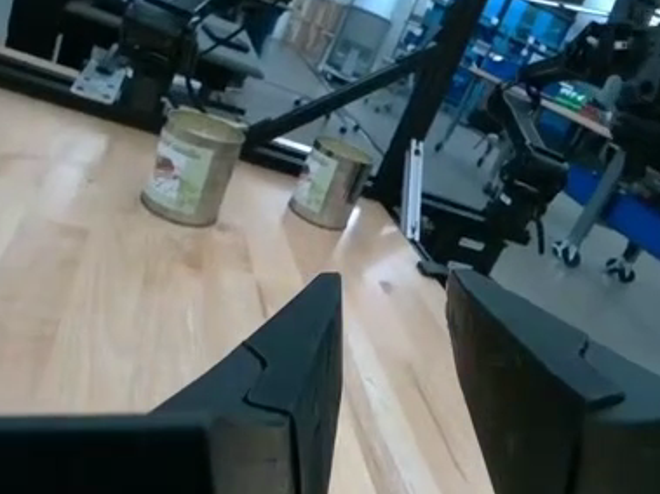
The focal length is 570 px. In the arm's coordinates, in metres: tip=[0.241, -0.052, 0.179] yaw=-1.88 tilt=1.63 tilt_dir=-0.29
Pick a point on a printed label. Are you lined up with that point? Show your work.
Printed label: at (181, 169)
Spot straight below the gripper: below the picture
Offset right in the picture ~ -0.113 m
Offset up in the picture ~ 0.393 m
Picture right, in the arm's axes = (cos(yaw), sin(yaw)) = (cos(-1.88), sin(-1.88)) = (-0.304, -0.953)
Picture up, in the arm's axes = (-sin(yaw), cos(yaw)) = (0.953, -0.304)
Move = offset right * picture right + offset up * picture up = -0.113 * (-0.304, -0.953) + 0.393 * (0.953, -0.304) = (0.409, -0.012) m
New position = tip + move = (0.241, -0.052) + (0.409, -0.012) = (0.650, -0.064) m
Length of the move = sqrt(0.409**2 + (-0.012)**2) = 0.409 m
Lined up (within 0.02 m)? 0.409 >= 0.02, so no
